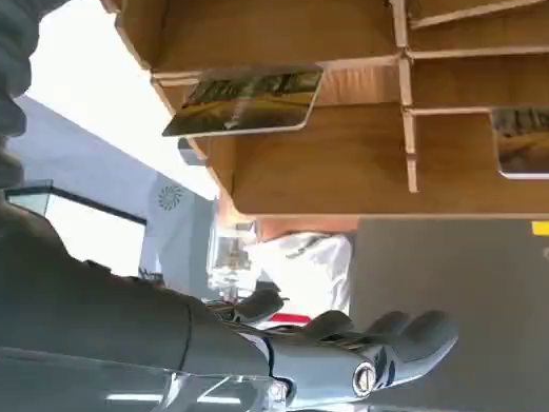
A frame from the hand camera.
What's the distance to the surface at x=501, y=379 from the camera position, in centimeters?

29.3 centimeters

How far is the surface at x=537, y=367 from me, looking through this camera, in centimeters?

28.9 centimeters

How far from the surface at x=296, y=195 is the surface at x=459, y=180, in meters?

0.083 meters

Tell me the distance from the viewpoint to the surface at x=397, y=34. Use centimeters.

15.6 centimeters

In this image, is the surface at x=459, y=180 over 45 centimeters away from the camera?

no

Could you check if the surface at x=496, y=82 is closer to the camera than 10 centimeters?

no

